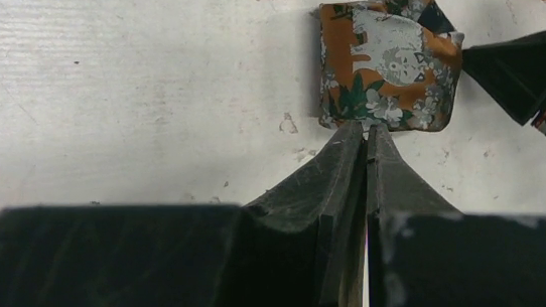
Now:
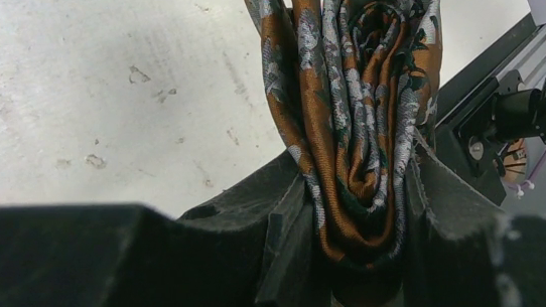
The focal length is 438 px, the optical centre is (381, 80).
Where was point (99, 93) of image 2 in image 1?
[248, 130]
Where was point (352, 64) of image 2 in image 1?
moved
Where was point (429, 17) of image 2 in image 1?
moved
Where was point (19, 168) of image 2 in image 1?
[147, 189]
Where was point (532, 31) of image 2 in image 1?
out of view
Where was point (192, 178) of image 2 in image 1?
hidden
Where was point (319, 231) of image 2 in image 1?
on the gripper
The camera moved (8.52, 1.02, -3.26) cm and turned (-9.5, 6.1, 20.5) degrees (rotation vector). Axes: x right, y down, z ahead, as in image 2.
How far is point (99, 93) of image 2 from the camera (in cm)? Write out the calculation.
Match in image 1: (248, 130)
Lens distortion: small
With the camera's turn undone = (248, 130) rotated by (9.5, -6.1, -20.5) degrees = (212, 112)
Shift in x = 212 − 99 = 113 px
Pixels from centre = 212 − 381 = -169 px
Depth = (focal length × move right − pixels from centre × move ahead) / shift = (438 × 8.52 − (-169) × (-3.26)) / 113 = (3731.76 − 550.94) / 113 = 3180.82 / 113 = 28.1 cm
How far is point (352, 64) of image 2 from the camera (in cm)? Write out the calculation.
Match in image 1: it moved, so can't triangulate
Depth by eye ≈ 11.5 cm
